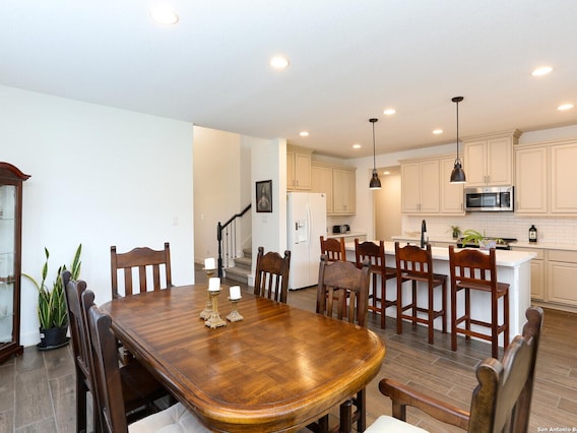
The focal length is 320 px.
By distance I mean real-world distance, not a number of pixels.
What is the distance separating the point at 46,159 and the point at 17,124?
15.1 inches

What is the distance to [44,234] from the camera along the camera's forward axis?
11.1ft

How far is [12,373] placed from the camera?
2757mm

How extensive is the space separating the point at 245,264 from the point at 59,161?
3740 millimetres

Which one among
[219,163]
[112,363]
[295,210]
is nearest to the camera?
[112,363]

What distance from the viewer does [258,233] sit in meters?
5.75

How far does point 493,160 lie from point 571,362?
3078 mm

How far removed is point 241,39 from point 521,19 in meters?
1.85

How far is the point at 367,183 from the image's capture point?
22.9ft

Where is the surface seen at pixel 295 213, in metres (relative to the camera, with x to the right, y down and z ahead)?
(0.12, -0.04, 5.43)

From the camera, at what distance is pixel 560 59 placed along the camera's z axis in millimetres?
2508

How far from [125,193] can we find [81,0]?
2.38 metres

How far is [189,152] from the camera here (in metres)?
4.43

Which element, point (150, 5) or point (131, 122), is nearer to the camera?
point (150, 5)

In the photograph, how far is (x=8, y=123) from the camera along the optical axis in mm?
3214

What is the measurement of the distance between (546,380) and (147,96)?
14.5 feet

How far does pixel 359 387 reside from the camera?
119cm

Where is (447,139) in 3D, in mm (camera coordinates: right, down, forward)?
(2725, -1311, 5357)

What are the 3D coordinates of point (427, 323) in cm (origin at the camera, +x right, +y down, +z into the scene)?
(142, 109, 320)

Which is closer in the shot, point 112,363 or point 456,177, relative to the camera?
point 112,363

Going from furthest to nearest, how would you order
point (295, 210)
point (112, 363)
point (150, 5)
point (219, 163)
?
1. point (219, 163)
2. point (295, 210)
3. point (150, 5)
4. point (112, 363)

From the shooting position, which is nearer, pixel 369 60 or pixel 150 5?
pixel 150 5

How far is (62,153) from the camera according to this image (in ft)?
11.5
